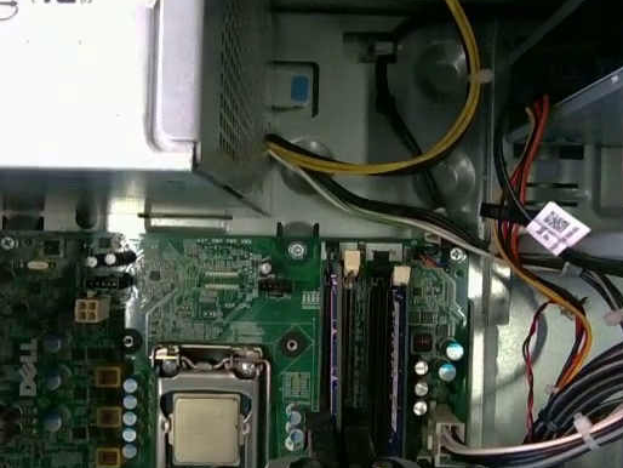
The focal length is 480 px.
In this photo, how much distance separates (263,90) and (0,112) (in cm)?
11.7

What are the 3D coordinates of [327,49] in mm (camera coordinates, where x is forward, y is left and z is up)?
(231, -8, 88)

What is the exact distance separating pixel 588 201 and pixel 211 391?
19.5 centimetres

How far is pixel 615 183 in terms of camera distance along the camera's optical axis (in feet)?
0.745

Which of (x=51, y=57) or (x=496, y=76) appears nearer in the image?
(x=51, y=57)

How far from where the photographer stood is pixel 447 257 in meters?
0.218

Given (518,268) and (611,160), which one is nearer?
(518,268)

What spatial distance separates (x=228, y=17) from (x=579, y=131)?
0.162 metres

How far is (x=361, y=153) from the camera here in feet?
0.752

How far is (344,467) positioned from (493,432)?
5.49 inches

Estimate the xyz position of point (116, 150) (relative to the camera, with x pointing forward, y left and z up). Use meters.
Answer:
(0.078, 0.032, 0.014)

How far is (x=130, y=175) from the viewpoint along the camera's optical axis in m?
0.087

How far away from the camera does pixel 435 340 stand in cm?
21.4

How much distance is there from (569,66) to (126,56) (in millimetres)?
142

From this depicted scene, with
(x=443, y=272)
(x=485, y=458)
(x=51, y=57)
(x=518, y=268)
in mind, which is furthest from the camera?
(x=443, y=272)

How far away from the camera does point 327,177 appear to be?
0.683ft

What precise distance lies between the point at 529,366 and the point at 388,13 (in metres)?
0.179

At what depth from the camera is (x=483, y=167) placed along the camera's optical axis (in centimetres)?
23.0

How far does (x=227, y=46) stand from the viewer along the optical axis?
0.104 meters

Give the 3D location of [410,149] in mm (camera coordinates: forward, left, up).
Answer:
(229, -47, 40)

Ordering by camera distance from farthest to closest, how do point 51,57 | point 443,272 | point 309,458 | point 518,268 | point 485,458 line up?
point 443,272 > point 518,268 > point 485,458 > point 309,458 > point 51,57

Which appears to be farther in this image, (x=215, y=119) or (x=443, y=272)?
(x=443, y=272)

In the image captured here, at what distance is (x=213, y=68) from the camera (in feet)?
0.295
